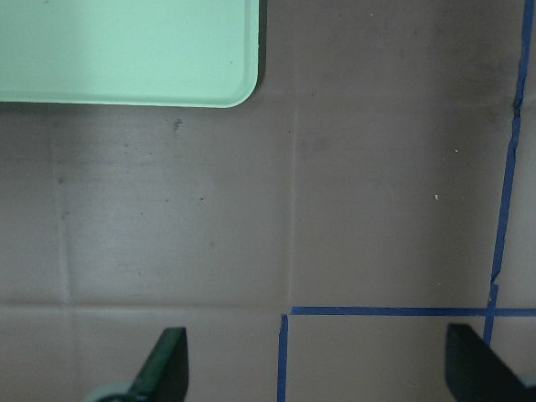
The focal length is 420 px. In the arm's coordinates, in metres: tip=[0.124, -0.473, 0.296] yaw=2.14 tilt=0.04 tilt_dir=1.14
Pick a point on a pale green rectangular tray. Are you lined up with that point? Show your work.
Pale green rectangular tray: pixel (117, 33)
Going straight down, the gripper lands at: (290, 200)
Gap right in the image ≈ -0.166 m
Gap up in the image ≈ 0.171 m
Image right, in the arm's axes = (cos(yaw), sin(yaw)) = (cos(2.14), sin(2.14)) = (-0.539, 0.842)
Image up, in the arm's axes = (-sin(yaw), cos(yaw)) = (-0.842, -0.539)
Move = gap right × image right + gap up × image up = -0.166 × (-0.539, 0.842) + 0.171 × (-0.842, -0.539) = (-0.055, -0.232) m
Target = tip + move = (0.124, -0.473) + (-0.055, -0.232) = (0.069, -0.705) m
Distance to move = √((-0.055)² + (-0.232)²) = 0.238 m
Lined up (within 0.02 m)? 0.238 ≥ 0.02, so no
